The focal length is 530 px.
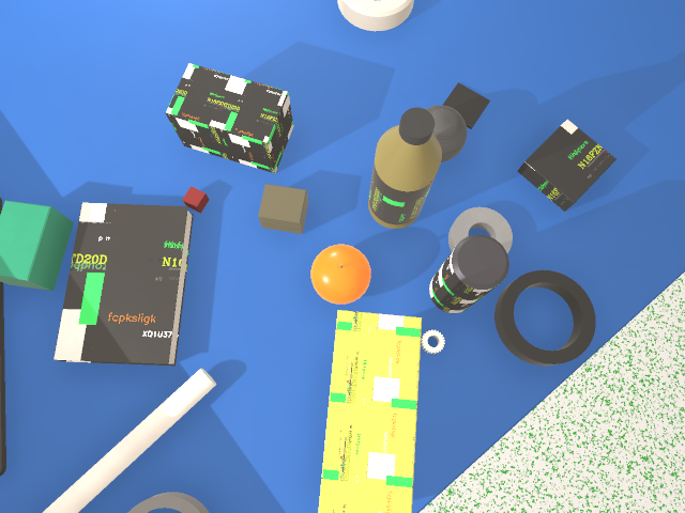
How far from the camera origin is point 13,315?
1.982 ft

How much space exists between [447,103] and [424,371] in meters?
0.339

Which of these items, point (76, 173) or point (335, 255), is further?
point (76, 173)

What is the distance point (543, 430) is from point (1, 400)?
1.066m

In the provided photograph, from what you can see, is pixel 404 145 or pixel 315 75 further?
pixel 315 75

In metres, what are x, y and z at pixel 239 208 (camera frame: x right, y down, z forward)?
(-0.124, -0.057, 0.643)

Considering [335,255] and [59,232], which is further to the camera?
[59,232]

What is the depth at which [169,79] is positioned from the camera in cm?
69.1

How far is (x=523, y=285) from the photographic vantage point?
1.953 feet

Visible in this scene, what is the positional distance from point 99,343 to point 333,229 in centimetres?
28.7

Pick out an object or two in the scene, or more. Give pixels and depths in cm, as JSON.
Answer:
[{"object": "bottle", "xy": [404, 169], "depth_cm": 49.8}, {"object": "block", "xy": [195, 199], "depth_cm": 62.4}, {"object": "box", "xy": [566, 165], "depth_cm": 63.1}]

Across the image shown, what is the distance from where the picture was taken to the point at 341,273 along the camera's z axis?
0.559 m

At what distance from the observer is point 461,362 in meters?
0.595

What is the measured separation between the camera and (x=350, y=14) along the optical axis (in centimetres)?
69.8

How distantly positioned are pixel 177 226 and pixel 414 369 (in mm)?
351

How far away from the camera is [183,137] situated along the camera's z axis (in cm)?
63.7

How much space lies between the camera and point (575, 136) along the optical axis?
64.2cm

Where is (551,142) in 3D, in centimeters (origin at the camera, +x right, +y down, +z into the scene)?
(25.1, -13.7, 63.9)
